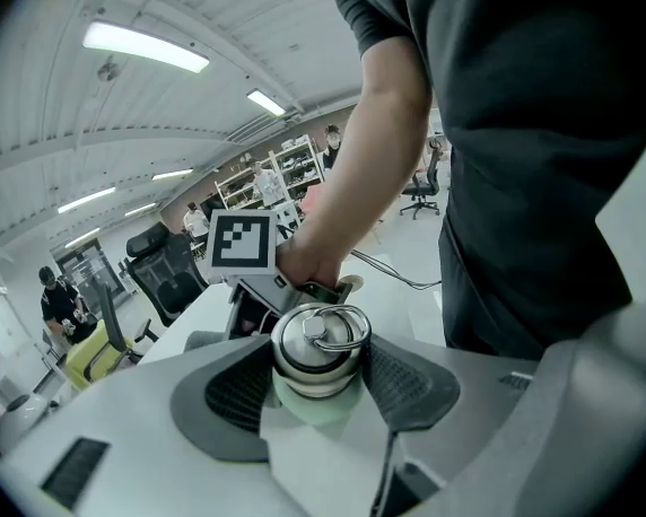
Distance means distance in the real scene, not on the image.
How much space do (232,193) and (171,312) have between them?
158.52 inches

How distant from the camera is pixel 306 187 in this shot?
13.390ft

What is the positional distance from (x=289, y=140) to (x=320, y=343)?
459.1 cm

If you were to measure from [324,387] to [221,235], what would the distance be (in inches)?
5.70

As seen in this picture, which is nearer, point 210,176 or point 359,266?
point 359,266

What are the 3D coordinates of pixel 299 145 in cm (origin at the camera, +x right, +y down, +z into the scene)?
(-52.0, -263.4, 347.5)

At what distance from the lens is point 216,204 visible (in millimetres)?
4213

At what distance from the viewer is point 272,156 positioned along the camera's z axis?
3656 mm

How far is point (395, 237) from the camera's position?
2.223 meters

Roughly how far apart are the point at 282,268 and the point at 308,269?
0.028 meters

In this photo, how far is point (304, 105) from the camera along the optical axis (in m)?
3.271

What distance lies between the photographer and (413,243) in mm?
1994

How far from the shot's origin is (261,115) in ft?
9.929

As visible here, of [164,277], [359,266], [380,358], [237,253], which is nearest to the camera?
[380,358]

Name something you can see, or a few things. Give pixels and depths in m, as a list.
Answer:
- drink container [316,356]: 0.091 m

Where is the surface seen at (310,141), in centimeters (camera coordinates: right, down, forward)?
(-27.9, -268.5, 342.9)

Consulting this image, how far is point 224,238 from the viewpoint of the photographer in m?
0.139
